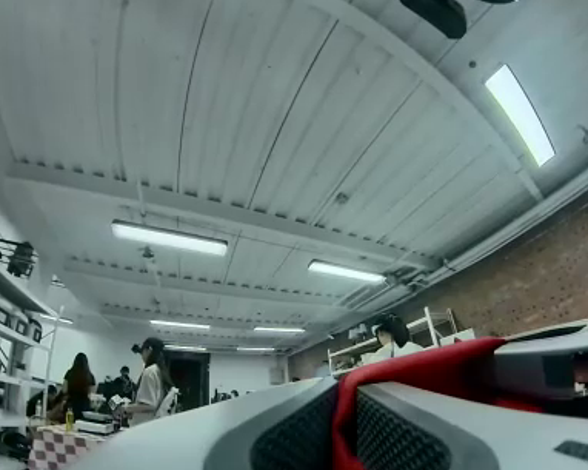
[request] Relative to the camera, is point (517,198) farther off than point (557,221)?
[reply] Yes.
[request] Could you work out the distance between point (333,142) and point (557,221), in feet? Just the number.
[reply] 10.1
[request] In three-dimensional space, how far apart are point (270,171) and point (517,198), in feet? Just the number.
[reply] 10.8
[request] Looking at this photo, what's the depth of point (270,171), in feet? Just the number.
[reply] 7.3
[request] Measure point (234,367) to point (470,312), straight line. (Unit: feet) Just the number.
[reply] 18.0
[request] Let me know whether point (170,116) is farther from the camera than 3 ft.
[reply] Yes.
[request] Which is further into the scene, point (234,367) or point (470,312)?
[reply] point (234,367)
[request] If I'm looking through this camera, how far away is point (333,142), in feet? Just the number.
[reply] 6.4
